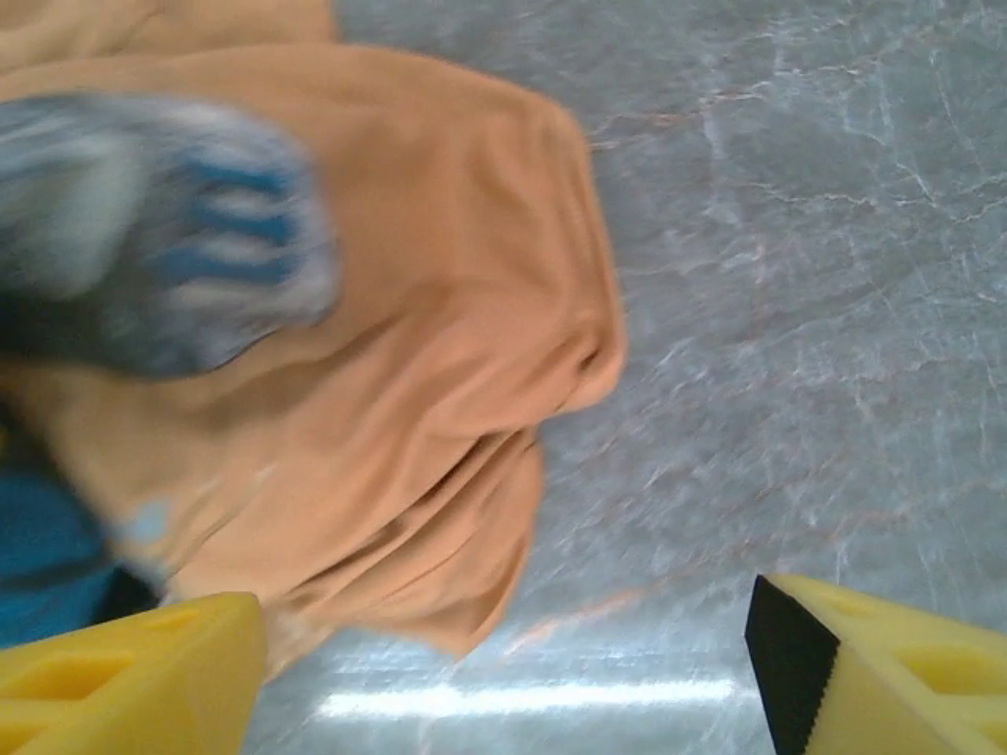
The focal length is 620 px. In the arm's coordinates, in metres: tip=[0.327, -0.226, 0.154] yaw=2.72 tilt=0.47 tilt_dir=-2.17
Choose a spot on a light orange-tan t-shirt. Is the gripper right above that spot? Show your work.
Light orange-tan t-shirt: at (441, 283)
Where the gripper would land: (476, 489)
Error right in the picture: about -0.011 m
Error up in the picture: about 0.068 m
Picture right, in the arm's axes = (cos(yaw), sin(yaw)) = (cos(2.72), sin(2.72)) = (-0.912, 0.409)
Picture up, in the arm's axes = (-sin(yaw), cos(yaw)) = (-0.409, -0.912)
Move = error right * picture right + error up * picture up = -0.011 * (-0.912, 0.409) + 0.068 * (-0.409, -0.912) = (-0.018, -0.067) m
Target = tip + move = (0.327, -0.226) + (-0.018, -0.067) = (0.309, -0.293) m
Distance to move = sqrt((-0.018)^2 + (-0.067)^2) = 0.069 m
Lined up (within 0.02 m)? 0.069 >= 0.02, so no
